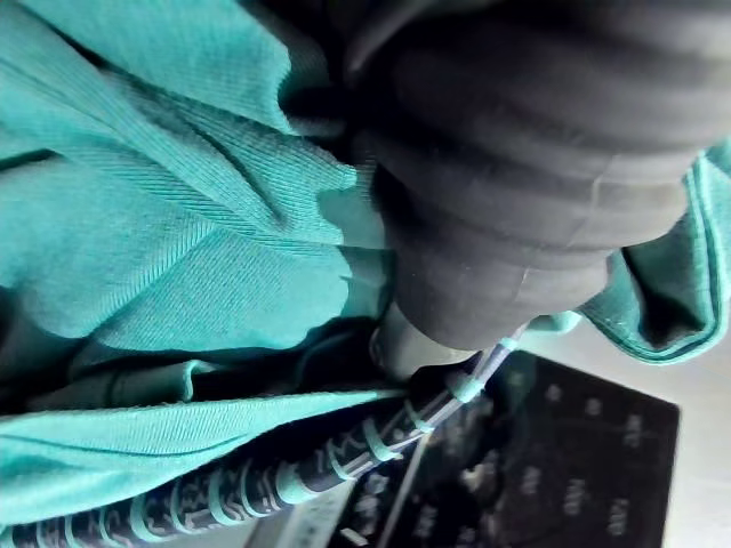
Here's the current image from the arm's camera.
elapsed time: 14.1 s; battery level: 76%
Question: Estimate the true distance between the point at [372, 24] and the garment at [171, 227].
Answer: 5.2 cm

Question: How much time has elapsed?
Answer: The elapsed time is 14.1 s.

Question: How much distance separates the camera from the point at [272, 502]?
Answer: 9.2 cm

Question: What distance separates the garment at [171, 227] from the camera?
Answer: 7.0 cm

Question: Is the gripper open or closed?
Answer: It can't be told from this photo, because no open or closed jaws are clearly visible.

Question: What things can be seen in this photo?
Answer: Teal fabric, a black ribbed sleeve, a banded cable, a black panel with markings, a pale surface

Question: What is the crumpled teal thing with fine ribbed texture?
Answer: A piece of fabric, likely clothing

